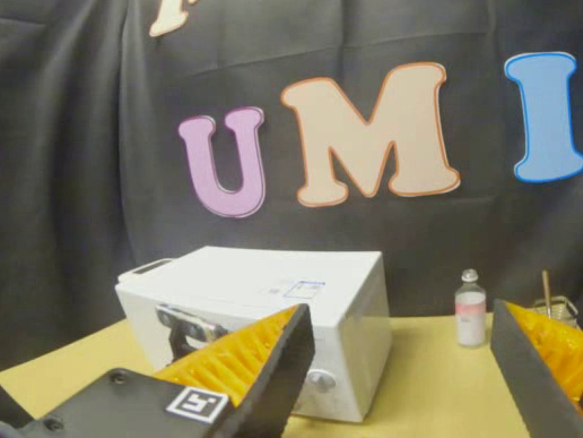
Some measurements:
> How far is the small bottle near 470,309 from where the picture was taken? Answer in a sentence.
From the viewpoint of this photo, the small bottle near 470,309 is 600 mm away.
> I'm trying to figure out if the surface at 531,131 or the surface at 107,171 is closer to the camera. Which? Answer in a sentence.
Between the surface at 531,131 and the surface at 107,171, the one closer to the camera is the surface at 531,131.
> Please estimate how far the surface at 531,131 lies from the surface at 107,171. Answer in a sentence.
The surface at 107,171 lies at a distance from the surface at 531,131 of about 1237 mm.
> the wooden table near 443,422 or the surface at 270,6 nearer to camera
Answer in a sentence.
Of the wooden table near 443,422 and the surface at 270,6, the one in front from the camera's view is the wooden table near 443,422.
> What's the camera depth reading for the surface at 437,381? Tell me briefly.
The surface at 437,381 sits 547 mm from the camera.
